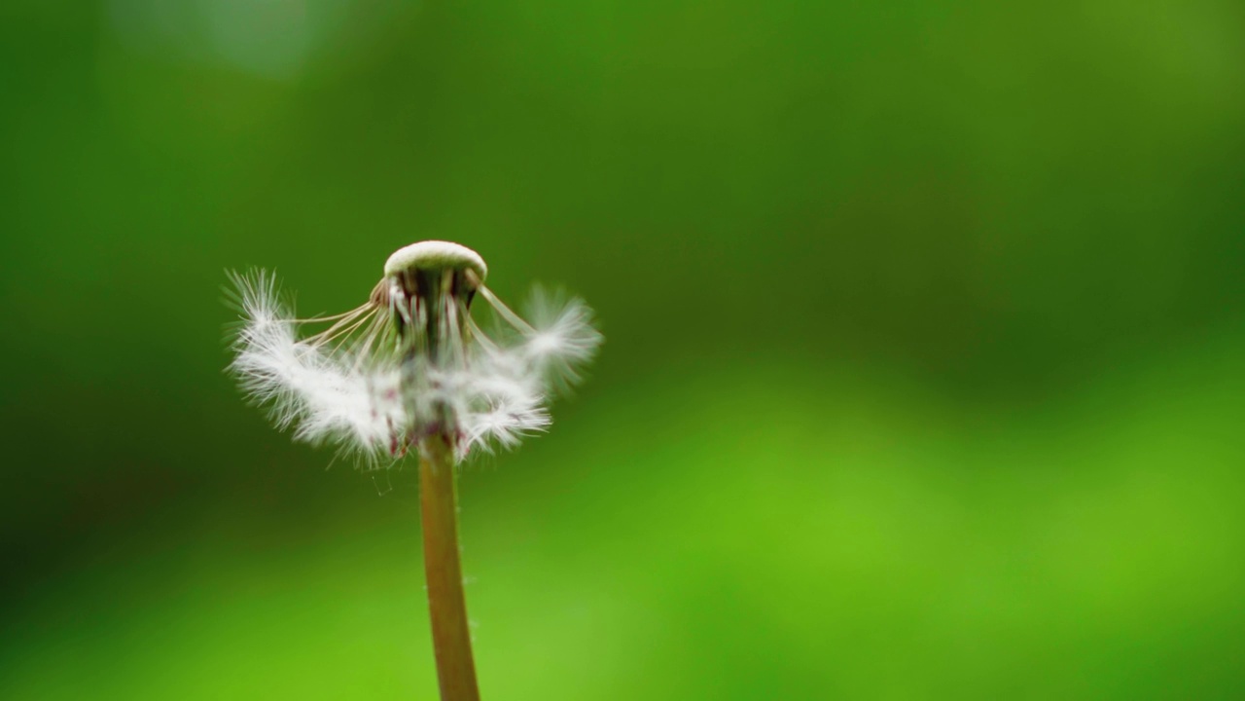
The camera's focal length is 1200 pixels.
Checking: how far is the bare seed head top at [435, 258] from the dandelion stem at [444, 571]? -> around 1.3 inches
Which is farther away in this picture, the point at [290, 397] or the point at [443, 270]? -> the point at [290, 397]
Tell me how far into the scene the bare seed head top at [435, 258] sits, measured from the camera. -> around 4.9 inches
From this vantage point, how far off is the dandelion stem at [444, 571]? -> around 4.8 inches
How far apart are the point at [290, 397] and the point at [443, 270] in real space, point to point? -> around 1.8 inches
